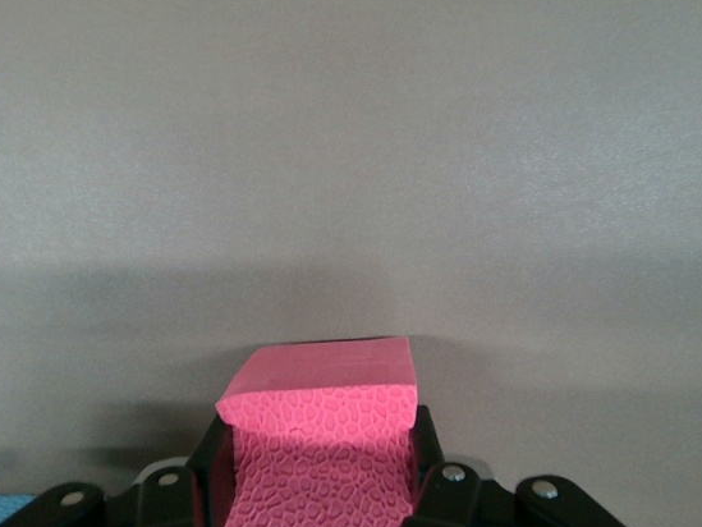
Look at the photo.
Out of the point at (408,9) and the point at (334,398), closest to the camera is the point at (334,398).
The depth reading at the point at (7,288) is 9 in.
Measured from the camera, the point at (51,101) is 8 in away.
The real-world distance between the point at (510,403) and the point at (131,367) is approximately 6 in.
